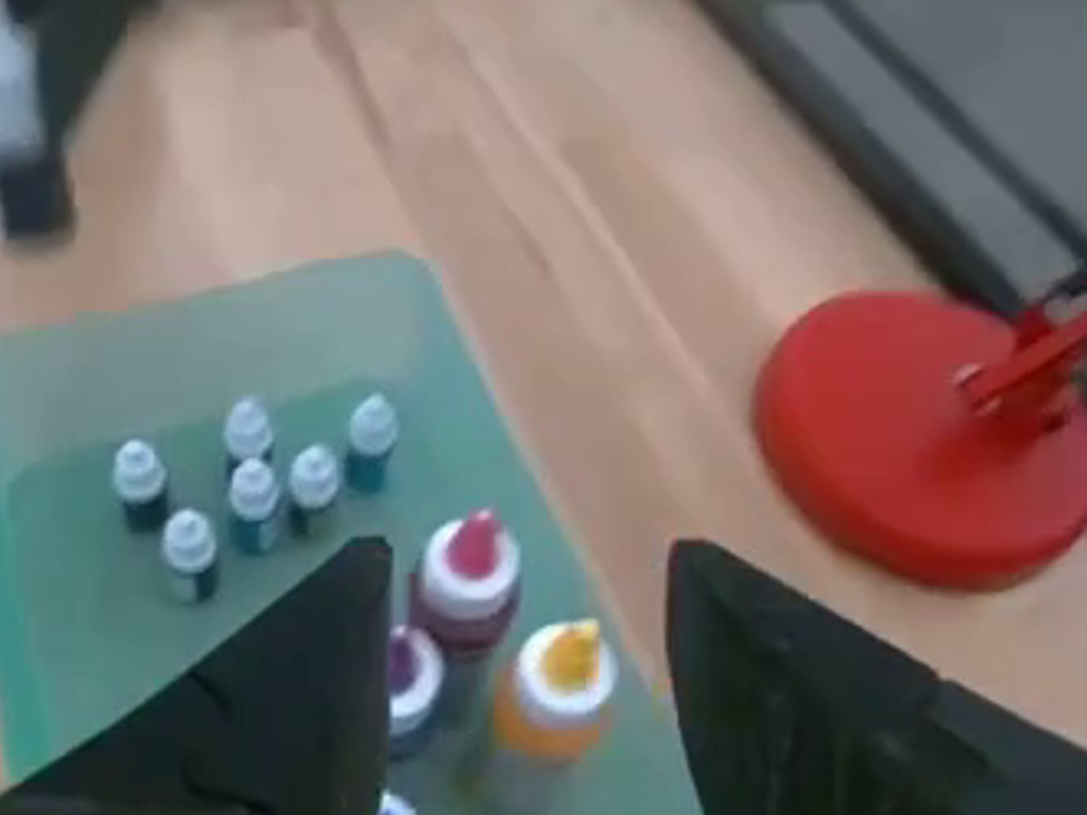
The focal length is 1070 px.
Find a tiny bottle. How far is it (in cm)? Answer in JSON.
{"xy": [139, 472], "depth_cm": 38.7}
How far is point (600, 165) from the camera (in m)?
0.570
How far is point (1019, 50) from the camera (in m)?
2.322
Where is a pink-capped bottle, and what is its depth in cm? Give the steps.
Pixel: (466, 574)
Edges: (410, 618), (512, 618)
Apparent size = 512 - 410 = 102 px
Real size: about 3.1 cm
Distance = focal length * real size / apparent size = 1070 * 3.1 / 102 = 32.5 cm
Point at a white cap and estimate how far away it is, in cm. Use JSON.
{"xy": [191, 541], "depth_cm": 37.2}
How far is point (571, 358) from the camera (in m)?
0.490
